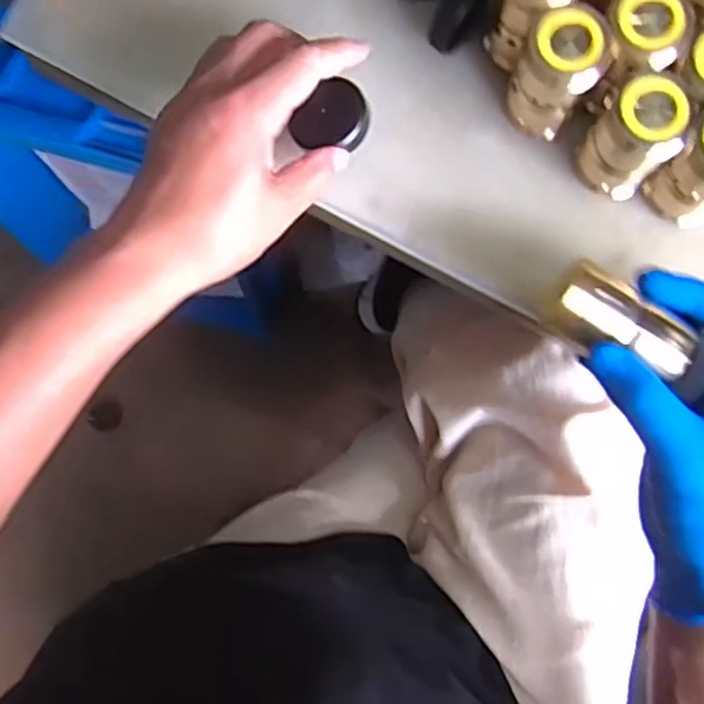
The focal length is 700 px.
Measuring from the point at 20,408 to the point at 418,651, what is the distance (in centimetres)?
25.5

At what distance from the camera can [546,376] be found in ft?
1.421

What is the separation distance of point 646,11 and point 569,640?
0.357 metres

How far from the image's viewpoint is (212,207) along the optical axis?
323 mm

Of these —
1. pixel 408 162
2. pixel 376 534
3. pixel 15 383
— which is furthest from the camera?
pixel 376 534

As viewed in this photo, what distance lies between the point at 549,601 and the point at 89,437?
905 mm

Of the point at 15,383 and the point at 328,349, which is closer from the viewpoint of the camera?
the point at 15,383

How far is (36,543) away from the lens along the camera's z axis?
1.126m

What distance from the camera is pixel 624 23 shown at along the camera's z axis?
0.326 metres

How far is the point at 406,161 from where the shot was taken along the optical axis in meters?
0.402

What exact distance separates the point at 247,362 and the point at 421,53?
0.789 metres

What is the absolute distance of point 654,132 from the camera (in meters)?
0.322

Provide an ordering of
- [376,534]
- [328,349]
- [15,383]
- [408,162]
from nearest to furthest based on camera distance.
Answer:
[15,383] → [408,162] → [376,534] → [328,349]

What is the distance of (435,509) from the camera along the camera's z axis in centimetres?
50.1

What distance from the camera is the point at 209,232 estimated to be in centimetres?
32.6

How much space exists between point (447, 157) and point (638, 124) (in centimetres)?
11.1

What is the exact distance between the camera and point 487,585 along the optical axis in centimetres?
43.7

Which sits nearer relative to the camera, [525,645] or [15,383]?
[15,383]

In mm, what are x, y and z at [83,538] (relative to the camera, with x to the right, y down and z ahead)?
(-426, 295, 1143)

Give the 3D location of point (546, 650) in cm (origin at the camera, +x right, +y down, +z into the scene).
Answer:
(11.9, 18.2, 42.8)

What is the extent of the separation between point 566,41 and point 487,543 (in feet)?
0.977

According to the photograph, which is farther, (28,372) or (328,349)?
(328,349)

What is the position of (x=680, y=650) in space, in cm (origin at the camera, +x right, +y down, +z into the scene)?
(15.6, 14.1, 32.8)
